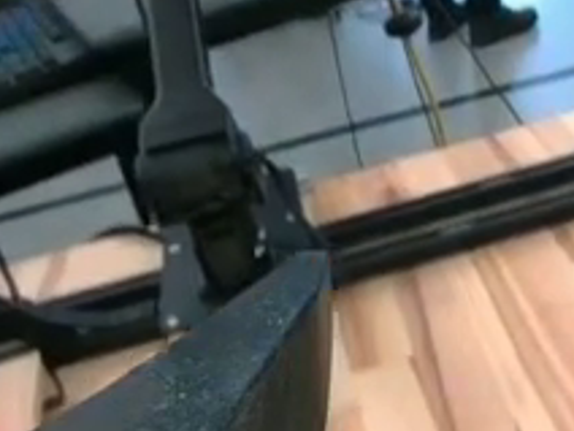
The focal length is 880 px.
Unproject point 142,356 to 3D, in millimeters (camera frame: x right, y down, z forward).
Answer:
(-106, 105, 707)

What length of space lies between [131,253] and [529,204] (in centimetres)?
35.8

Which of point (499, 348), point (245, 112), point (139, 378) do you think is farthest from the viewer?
point (245, 112)

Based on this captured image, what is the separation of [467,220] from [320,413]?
2.122 feet

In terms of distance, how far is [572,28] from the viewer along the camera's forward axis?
10.278ft

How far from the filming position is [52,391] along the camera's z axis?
2.276 ft

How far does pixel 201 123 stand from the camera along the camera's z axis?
0.651 metres

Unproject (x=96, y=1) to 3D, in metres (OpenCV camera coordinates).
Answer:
(-0.244, -0.281, 1.172)

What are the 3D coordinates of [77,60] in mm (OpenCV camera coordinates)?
(-239, -182, 1056)

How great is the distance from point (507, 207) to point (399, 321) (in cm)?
14.7

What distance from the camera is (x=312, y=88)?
3.172 meters

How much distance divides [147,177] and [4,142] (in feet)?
1.319

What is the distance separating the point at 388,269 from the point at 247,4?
425mm

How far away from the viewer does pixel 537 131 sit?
32.70 inches

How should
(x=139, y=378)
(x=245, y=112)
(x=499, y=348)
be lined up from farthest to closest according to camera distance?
1. (x=245, y=112)
2. (x=499, y=348)
3. (x=139, y=378)

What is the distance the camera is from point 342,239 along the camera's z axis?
74.6cm

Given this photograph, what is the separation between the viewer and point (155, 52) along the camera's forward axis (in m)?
0.696

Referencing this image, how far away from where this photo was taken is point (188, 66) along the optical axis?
0.686 metres

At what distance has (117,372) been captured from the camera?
697 millimetres

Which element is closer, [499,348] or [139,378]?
[139,378]

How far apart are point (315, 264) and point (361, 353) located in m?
0.546
